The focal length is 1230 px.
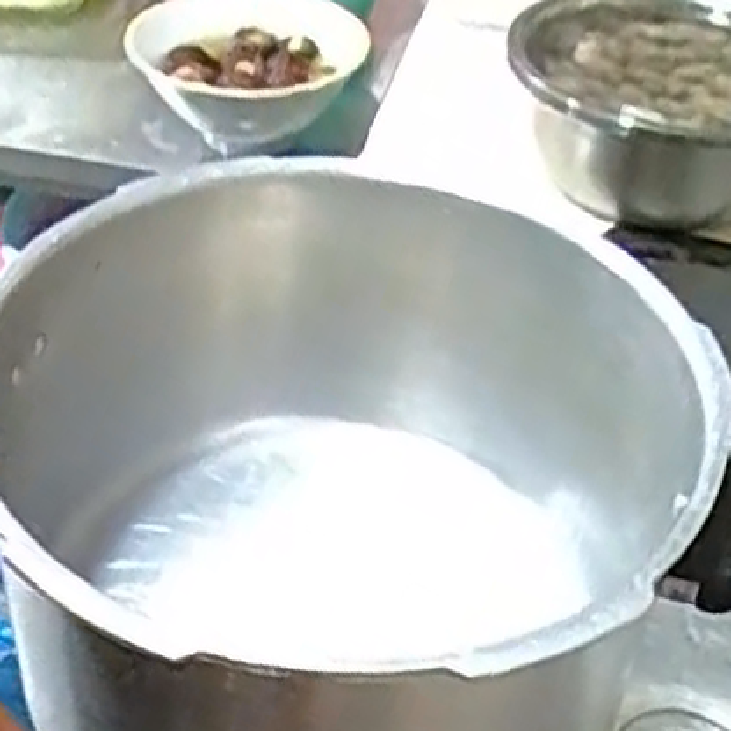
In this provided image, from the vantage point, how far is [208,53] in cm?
103.5

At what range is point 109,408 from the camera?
0.667 meters

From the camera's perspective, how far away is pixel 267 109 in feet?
3.370

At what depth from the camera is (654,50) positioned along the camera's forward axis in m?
0.907

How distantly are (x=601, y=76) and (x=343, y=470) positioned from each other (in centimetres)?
37.5

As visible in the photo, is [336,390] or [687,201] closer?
[336,390]

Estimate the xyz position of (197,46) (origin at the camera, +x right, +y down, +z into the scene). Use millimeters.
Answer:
(-140, -265, 1041)

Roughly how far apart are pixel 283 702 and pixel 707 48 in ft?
2.266

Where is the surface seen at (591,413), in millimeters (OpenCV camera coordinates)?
(109, 24, 599)

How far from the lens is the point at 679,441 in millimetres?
556

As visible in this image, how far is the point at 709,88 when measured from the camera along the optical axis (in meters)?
0.862

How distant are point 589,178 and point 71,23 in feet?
2.002

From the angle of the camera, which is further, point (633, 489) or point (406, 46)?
point (406, 46)

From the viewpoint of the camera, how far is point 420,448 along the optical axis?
2.218ft

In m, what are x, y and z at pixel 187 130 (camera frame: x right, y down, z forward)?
(-0.149, -0.195, 1.035)

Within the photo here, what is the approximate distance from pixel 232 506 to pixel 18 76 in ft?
2.110

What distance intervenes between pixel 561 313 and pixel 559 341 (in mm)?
17

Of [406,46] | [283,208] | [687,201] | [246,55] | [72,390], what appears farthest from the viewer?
[406,46]

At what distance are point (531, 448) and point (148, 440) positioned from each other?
20.9 centimetres

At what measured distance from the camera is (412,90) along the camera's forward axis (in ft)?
4.194

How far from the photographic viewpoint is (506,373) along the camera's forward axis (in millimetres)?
635

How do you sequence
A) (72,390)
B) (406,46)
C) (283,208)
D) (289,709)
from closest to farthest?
(289,709) < (283,208) < (72,390) < (406,46)

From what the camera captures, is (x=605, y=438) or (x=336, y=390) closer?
(x=605, y=438)
